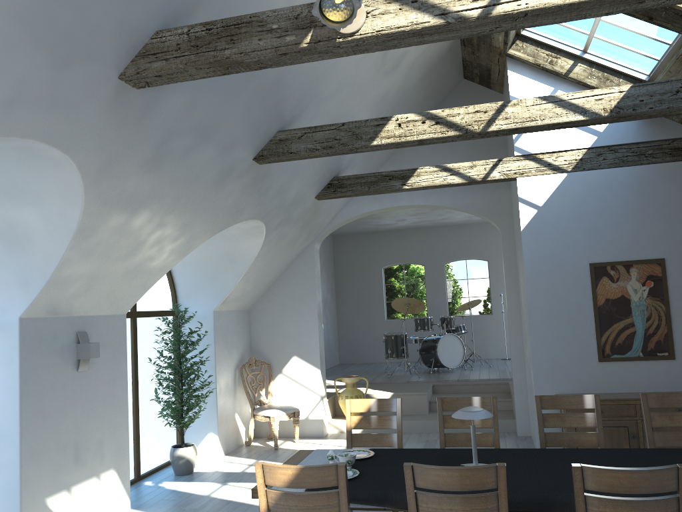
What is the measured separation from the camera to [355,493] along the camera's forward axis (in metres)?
3.25

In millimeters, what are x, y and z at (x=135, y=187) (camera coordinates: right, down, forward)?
(-1461, -490, 4199)

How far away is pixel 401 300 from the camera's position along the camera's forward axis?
10.6 meters

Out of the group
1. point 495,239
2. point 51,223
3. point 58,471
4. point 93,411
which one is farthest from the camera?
point 495,239

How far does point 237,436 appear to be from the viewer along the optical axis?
7.83 metres

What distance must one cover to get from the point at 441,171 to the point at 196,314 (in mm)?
3498

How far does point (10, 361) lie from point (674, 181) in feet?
21.0

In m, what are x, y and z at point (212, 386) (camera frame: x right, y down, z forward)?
(-1.60, 1.62, 7.35)

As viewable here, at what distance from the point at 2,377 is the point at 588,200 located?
5.75 m

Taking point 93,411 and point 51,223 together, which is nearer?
point 51,223

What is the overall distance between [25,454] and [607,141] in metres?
6.18

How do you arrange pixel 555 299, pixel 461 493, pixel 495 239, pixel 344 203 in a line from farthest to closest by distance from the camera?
pixel 495 239, pixel 344 203, pixel 555 299, pixel 461 493

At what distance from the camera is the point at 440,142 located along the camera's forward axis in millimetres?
4991

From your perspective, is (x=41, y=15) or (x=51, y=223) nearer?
(x=41, y=15)

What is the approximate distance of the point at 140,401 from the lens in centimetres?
664

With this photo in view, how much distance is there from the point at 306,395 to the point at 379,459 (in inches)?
176

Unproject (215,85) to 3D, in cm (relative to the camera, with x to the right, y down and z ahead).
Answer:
(-85, -116, 402)

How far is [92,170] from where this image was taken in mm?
3723

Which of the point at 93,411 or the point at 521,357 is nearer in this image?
the point at 93,411

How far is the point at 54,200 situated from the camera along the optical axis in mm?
3899

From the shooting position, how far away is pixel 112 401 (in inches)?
209

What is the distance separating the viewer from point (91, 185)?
12.5 ft

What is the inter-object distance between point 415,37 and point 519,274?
4893mm
